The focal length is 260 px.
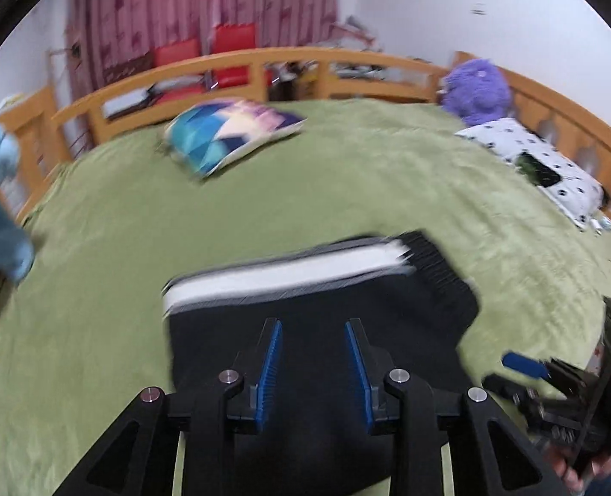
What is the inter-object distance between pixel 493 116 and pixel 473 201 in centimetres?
84.6

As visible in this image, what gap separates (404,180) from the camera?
57.4 centimetres

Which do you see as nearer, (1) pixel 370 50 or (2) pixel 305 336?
(2) pixel 305 336

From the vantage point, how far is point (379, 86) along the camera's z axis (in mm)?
1068

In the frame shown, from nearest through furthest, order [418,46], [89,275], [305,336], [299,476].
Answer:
1. [299,476]
2. [305,336]
3. [89,275]
4. [418,46]

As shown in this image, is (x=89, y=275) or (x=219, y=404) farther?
(x=89, y=275)

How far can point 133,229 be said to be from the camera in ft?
1.47

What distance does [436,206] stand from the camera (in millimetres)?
504

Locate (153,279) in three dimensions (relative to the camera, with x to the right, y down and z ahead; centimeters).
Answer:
(-23.8, 4.6, 36.1)

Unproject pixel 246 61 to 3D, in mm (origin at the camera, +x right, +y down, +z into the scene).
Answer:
(-229, -712, 802)

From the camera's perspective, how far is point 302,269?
11.57 inches

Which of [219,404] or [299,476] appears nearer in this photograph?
[219,404]

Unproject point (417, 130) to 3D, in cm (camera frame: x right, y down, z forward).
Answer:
(41.9, -45.2, 86.8)

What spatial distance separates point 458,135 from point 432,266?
3.051ft

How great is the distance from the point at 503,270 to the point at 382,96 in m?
1.09

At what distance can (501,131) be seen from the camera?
32.51 inches

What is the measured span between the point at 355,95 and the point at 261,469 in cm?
130.8

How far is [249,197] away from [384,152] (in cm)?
40.7

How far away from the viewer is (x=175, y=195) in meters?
0.52

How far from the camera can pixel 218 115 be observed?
0.61 metres

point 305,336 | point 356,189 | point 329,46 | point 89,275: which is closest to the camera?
point 305,336

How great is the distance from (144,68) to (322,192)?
6.779 ft

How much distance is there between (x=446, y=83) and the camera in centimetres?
106.0
